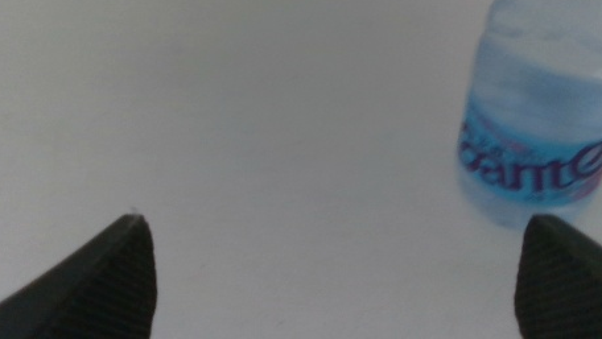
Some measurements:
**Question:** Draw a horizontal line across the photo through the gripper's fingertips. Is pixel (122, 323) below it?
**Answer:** yes

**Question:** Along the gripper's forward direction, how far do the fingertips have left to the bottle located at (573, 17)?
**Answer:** 11.9 cm

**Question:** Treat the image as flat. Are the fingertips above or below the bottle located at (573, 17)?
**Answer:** below

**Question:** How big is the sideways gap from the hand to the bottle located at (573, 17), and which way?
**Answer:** right: 9.2 cm

